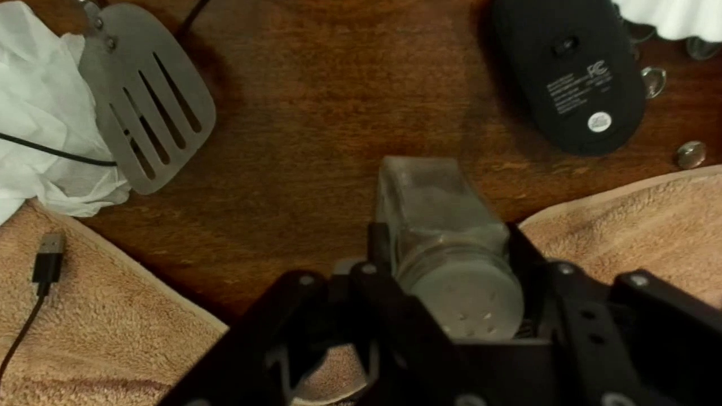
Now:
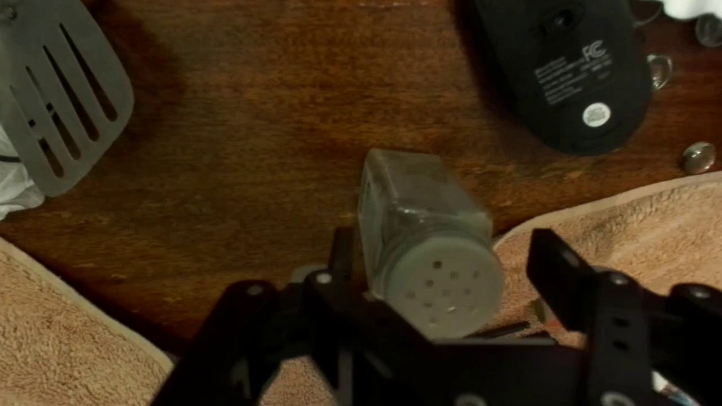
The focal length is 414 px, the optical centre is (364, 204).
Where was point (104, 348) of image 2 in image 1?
[177, 322]
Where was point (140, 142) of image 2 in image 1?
[209, 147]
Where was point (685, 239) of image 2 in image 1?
[679, 226]
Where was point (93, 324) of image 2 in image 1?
[168, 302]
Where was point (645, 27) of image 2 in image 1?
[641, 44]
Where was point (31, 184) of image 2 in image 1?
[121, 184]
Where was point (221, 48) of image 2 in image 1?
[280, 67]
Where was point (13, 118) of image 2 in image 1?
[110, 128]
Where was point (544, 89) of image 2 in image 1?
[555, 101]
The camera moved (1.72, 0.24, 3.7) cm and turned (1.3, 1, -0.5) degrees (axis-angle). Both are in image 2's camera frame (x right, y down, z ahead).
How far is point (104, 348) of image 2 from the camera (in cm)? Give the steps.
In image 1: (177, 322)
Lens distortion: small
Corrected for the turn = (177, 322) rotated by (-1.3, -1, 0.5) degrees = (166, 332)
Shift in x = 166 − 104 = 62 px
Pixels from centre = 166 − 364 = -198 px
Depth = (focal length × move right − pixels from centre × move ahead) ÷ shift = (414 × 1.72 − (-198) × 3.7) ÷ 62 = (712.08 − (-732.6)) ÷ 62 = 1444.68 ÷ 62 = 23.3 cm
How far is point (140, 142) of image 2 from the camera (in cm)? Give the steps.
In image 1: (209, 147)
Lens distortion: small
Corrected for the turn = (209, 147) rotated by (-1.3, -1, 0.5) degrees = (202, 155)
Shift in x = 202 − 140 = 62 px
Pixels from centre = 202 − 364 = -162 px
Depth = (focal length × move right − pixels from centre × move ahead) ÷ shift = (414 × 1.72 − (-162) × 3.7) ÷ 62 = (712.08 − (-599.4)) ÷ 62 = 1311.48 ÷ 62 = 21.2 cm
